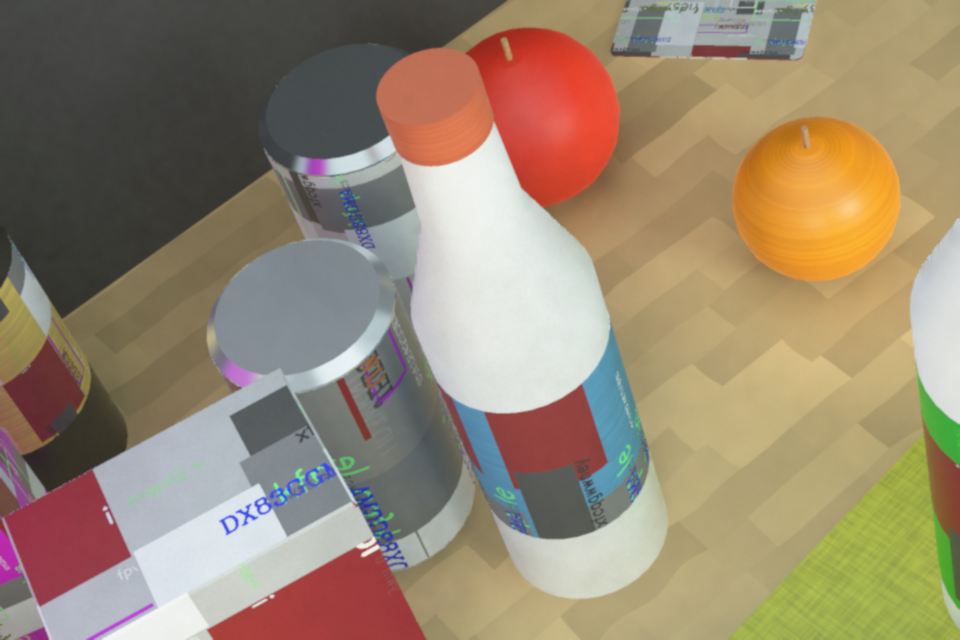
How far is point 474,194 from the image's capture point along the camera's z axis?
1.889 feet

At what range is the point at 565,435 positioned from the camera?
643 mm

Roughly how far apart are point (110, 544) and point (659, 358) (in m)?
0.27

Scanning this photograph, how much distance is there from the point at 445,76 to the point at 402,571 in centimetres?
24.3

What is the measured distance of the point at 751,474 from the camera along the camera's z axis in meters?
0.73

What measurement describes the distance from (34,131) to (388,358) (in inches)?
8.67

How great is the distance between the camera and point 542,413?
0.63 m

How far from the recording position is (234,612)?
1.912 feet

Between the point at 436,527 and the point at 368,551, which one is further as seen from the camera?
the point at 436,527

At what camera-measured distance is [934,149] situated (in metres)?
0.81

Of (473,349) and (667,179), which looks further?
(667,179)

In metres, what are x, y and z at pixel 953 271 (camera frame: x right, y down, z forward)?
(0.129, -0.013, 0.546)

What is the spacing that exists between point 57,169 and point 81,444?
0.386ft

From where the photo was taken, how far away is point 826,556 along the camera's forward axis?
704 mm

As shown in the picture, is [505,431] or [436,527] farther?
[436,527]

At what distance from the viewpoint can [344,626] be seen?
61.1 cm

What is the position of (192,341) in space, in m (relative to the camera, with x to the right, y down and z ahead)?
(-0.120, 0.009, 0.840)
